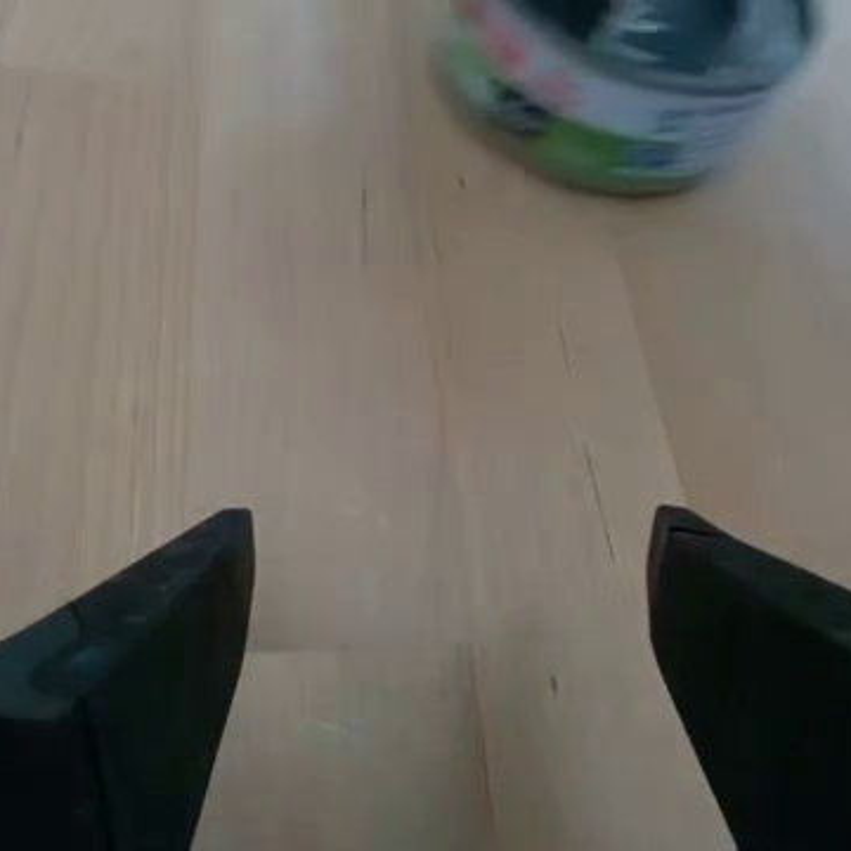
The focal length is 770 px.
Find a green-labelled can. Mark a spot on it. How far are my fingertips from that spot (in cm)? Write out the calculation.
Where the fingertips would meet: pixel (444, 554), depth ≈ 10.9 cm
Green-labelled can: pixel (629, 69), depth ≈ 16.4 cm
Forward = object depth − fingertip depth = 16.4 − 10.9 = 5.5 cm
Right of the fingertips ≈ 4.5 cm
Down from the fingertips ≈ -9.4 cm
Distance = √(forward² + right² + down²) = √(5.5² + 4.5² + (-9.4)²) = 11.8 cm
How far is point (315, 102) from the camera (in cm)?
19.1
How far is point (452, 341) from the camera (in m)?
0.16
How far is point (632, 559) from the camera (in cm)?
14.5
